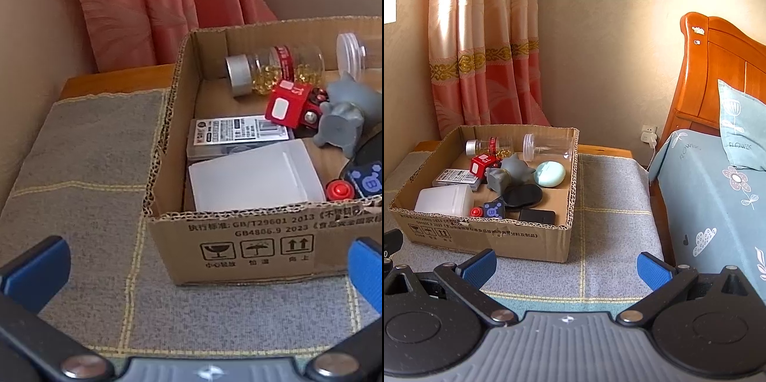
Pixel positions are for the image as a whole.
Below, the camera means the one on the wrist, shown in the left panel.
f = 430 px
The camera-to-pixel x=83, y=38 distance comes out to 603mm.
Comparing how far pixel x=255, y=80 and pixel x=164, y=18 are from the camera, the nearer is pixel x=255, y=80.
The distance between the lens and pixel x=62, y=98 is 499mm.
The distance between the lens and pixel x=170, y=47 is 593mm.
